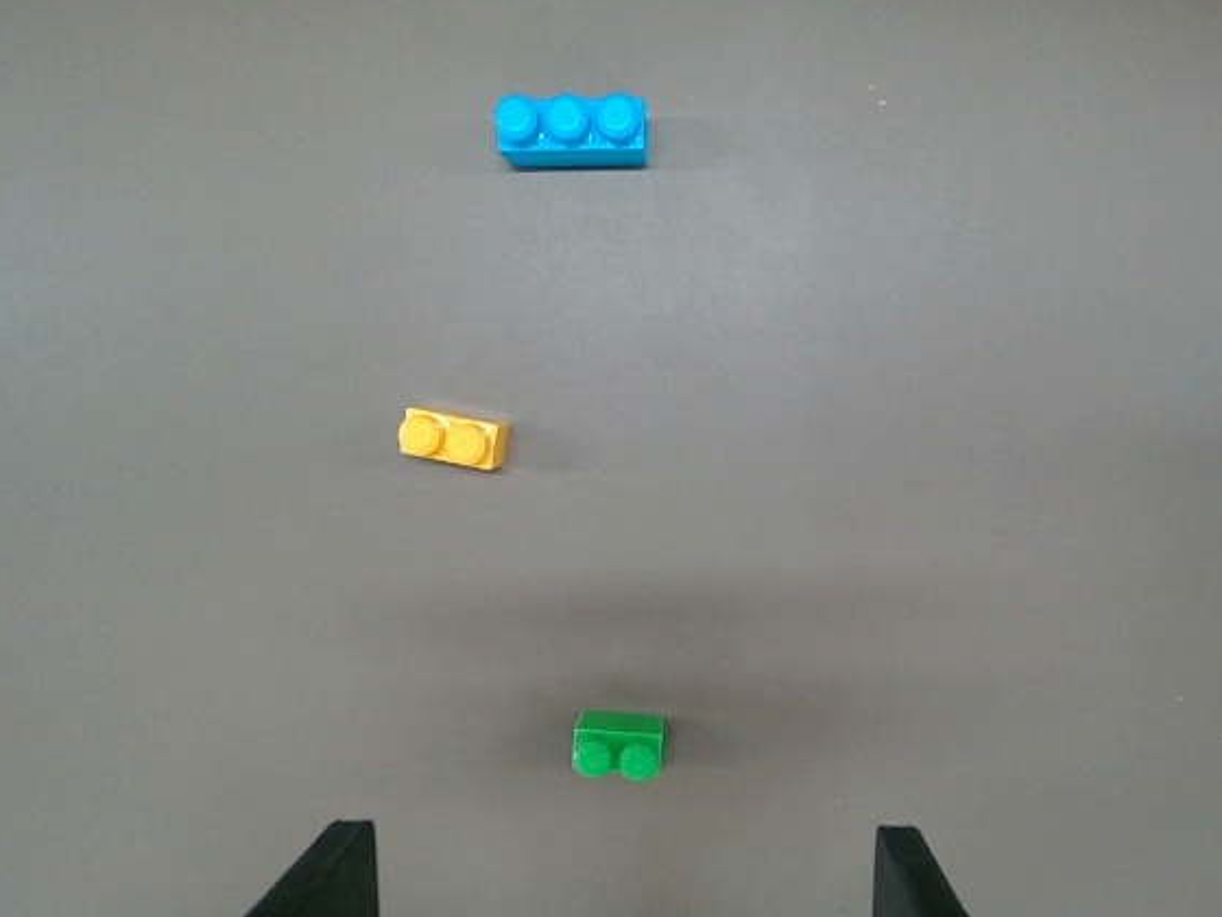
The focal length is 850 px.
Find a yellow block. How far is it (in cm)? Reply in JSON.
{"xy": [446, 437], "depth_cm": 56.1}
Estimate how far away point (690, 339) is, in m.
0.593
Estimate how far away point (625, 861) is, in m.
0.655
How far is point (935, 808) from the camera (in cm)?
64.7
